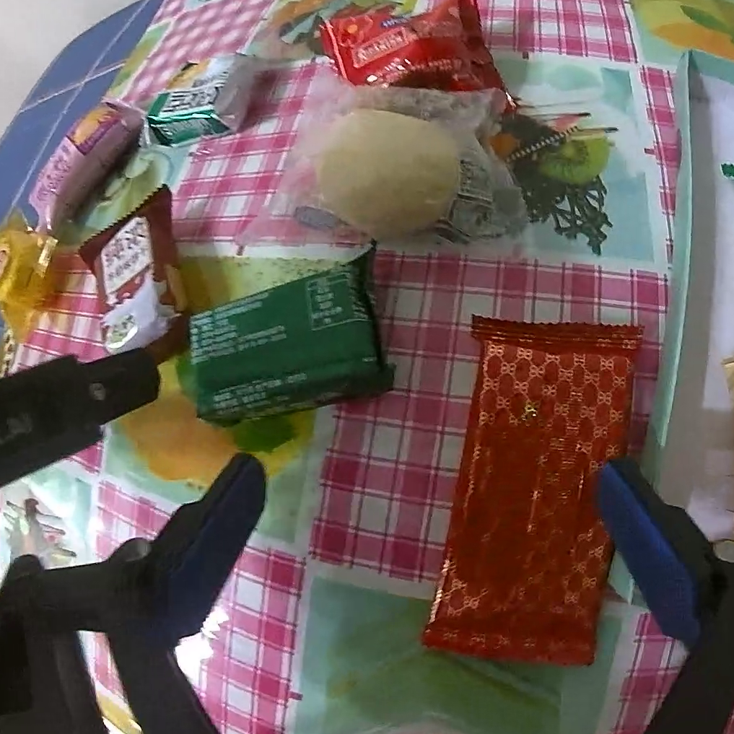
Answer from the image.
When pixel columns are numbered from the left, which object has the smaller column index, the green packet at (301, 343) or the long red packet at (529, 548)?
The green packet.
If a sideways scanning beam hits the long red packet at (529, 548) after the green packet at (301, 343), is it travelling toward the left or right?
Right.
